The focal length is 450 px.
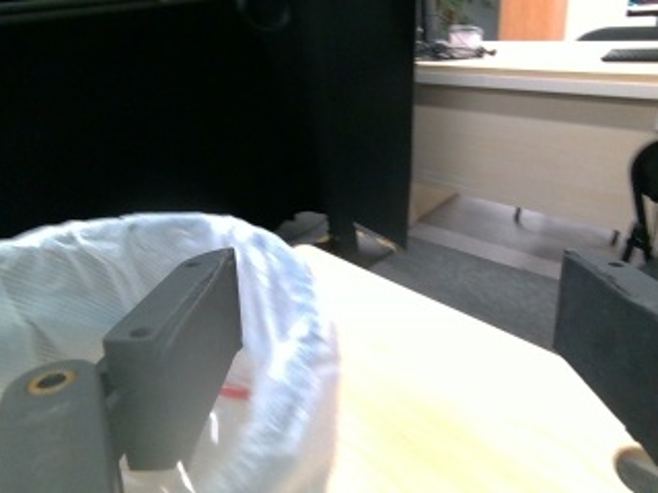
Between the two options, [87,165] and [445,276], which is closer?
[87,165]

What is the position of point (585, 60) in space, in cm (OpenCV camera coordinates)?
(84.4, -61.3, 141.0)

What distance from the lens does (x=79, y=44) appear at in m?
1.191

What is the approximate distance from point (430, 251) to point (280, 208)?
0.690 m

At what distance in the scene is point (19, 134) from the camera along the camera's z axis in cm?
115.5

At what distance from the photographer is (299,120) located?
1765 mm

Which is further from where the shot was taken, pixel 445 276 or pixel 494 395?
pixel 445 276

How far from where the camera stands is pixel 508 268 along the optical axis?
1.791m

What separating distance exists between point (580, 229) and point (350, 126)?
1.191m

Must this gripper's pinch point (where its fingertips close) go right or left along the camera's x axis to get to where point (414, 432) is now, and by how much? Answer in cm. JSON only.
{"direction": "right", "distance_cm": 6.8}

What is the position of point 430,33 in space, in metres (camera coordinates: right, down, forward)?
(0.436, -0.907, 1.872)

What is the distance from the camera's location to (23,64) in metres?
1.123

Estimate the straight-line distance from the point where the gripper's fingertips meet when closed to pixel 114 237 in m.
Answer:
0.224

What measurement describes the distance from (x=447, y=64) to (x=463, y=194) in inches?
20.53

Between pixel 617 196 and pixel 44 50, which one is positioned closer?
pixel 44 50

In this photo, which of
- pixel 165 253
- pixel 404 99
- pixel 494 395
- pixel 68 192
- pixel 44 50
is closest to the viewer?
pixel 165 253

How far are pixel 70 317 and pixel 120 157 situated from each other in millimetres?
1191

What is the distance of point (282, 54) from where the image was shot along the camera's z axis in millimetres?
1668

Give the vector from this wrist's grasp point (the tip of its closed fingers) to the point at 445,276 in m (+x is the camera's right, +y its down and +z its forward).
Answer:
(0.463, 0.116, 1.697)

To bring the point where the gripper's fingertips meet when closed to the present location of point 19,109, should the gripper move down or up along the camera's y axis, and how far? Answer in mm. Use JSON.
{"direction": "up", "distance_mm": 343}

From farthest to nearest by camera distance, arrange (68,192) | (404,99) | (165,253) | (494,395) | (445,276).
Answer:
1. (445,276)
2. (404,99)
3. (68,192)
4. (494,395)
5. (165,253)

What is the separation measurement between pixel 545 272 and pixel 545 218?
1.514 feet

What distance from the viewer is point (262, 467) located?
0.131m

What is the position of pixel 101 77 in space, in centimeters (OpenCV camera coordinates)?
(-61.7, -46.4, 125.3)

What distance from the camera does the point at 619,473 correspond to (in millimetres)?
366

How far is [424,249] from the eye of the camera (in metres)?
2.008

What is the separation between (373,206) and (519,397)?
131.2 centimetres
